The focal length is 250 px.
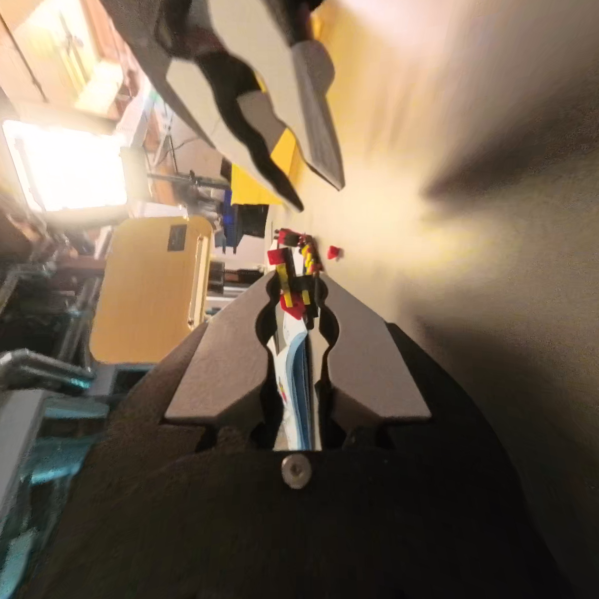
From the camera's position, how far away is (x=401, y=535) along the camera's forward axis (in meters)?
0.042

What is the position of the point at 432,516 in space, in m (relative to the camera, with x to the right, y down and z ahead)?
(0.024, 0.038, 0.044)

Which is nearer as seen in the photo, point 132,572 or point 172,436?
point 132,572

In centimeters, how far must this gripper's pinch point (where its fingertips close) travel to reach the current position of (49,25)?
592.3

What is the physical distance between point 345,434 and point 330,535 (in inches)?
5.61

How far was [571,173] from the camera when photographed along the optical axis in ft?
0.212

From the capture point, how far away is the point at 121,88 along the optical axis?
4672mm

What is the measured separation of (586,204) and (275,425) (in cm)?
30.4

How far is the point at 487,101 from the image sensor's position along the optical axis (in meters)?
0.089

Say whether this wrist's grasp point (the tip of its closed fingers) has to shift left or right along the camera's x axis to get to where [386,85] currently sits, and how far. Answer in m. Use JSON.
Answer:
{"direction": "right", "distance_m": 0.054}

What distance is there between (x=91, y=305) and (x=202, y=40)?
12.437ft

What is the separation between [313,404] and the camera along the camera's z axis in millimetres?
248

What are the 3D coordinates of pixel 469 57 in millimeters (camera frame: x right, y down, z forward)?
(66, -94, 98)

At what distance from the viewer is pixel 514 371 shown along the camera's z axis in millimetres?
73

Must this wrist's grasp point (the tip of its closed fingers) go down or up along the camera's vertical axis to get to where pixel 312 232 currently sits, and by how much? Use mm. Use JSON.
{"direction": "up", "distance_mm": 62}

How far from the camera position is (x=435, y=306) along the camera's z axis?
0.343ft

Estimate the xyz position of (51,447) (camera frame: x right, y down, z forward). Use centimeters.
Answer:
(-293.9, 175.9, 298.0)

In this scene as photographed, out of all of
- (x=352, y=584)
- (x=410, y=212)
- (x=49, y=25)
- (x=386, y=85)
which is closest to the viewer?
(x=352, y=584)

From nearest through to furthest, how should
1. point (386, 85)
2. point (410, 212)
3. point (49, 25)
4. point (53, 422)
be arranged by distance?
point (410, 212), point (386, 85), point (53, 422), point (49, 25)

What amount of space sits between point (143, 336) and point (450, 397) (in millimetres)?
589

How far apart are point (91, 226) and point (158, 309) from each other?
52.5cm

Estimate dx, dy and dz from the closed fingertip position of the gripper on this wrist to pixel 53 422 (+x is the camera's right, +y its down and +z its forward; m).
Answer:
(-3.063, 1.545, 2.973)

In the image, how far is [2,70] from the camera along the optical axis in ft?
8.059

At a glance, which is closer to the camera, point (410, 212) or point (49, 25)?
point (410, 212)

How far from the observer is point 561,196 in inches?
2.60

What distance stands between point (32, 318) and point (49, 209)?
318.9cm

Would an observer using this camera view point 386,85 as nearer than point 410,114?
No
